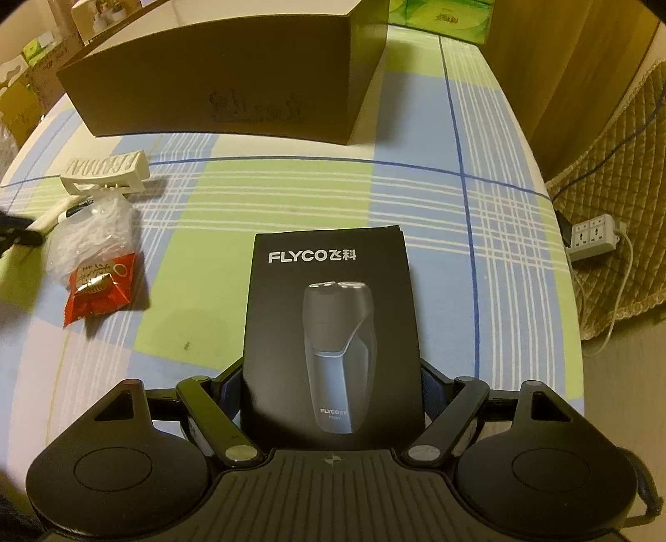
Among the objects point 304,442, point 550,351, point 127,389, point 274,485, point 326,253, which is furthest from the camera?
point 550,351

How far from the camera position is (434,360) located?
174mm

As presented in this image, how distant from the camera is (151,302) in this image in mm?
193

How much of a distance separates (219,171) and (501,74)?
63.1cm

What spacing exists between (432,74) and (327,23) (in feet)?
0.72

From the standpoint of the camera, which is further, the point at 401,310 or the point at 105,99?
the point at 105,99

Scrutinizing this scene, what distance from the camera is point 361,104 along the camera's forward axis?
25.7 cm

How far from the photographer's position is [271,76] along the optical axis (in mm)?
189

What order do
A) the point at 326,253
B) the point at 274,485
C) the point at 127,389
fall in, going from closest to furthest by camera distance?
the point at 274,485
the point at 127,389
the point at 326,253

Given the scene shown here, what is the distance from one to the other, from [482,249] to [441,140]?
0.12 metres

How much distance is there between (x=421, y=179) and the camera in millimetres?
228

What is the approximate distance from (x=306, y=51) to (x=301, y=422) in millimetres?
216

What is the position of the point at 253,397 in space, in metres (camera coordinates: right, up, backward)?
(-0.030, -0.042, -0.113)

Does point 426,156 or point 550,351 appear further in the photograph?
point 426,156

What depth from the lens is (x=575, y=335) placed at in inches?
6.82

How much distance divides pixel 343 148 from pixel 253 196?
86 mm

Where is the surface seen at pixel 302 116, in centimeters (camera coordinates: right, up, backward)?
(-2.3, 13.8, -22.2)

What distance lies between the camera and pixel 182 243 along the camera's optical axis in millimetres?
212

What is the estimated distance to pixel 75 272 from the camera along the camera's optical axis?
0.582 feet

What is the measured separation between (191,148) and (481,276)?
0.27m

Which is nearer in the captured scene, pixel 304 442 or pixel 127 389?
pixel 127 389

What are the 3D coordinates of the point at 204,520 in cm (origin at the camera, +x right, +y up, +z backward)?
(-2.1, -3.7, -3.7)

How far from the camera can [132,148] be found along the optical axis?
0.26 m
